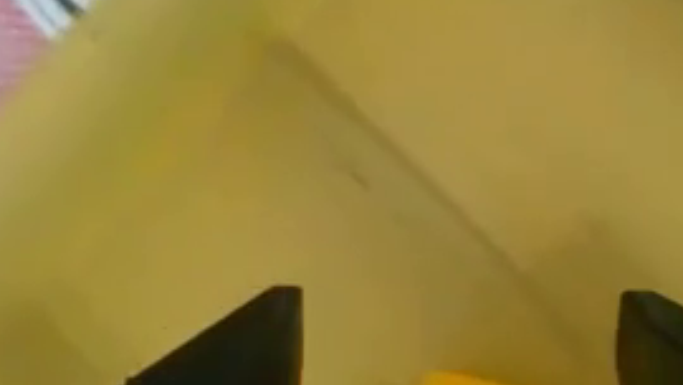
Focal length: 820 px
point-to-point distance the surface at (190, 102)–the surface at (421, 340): 8 cm
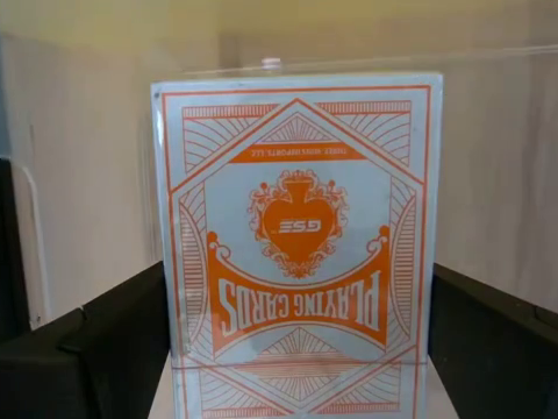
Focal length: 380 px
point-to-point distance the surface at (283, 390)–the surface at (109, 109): 12 cm
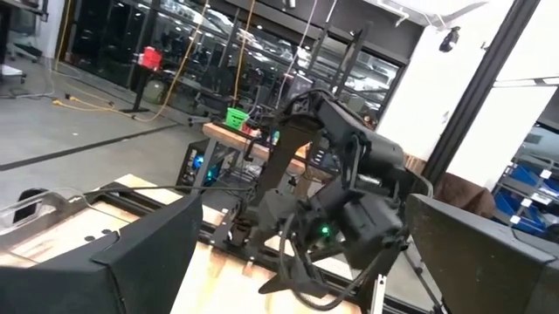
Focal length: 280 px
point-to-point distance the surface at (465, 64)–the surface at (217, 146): 364 cm
